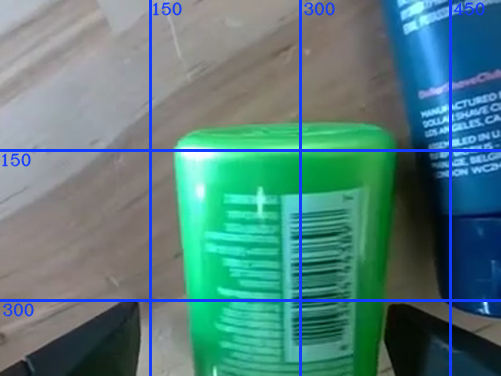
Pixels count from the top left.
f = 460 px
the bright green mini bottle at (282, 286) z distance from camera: 74 millimeters.
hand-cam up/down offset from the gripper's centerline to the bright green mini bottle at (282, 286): Up: 24 millimeters.
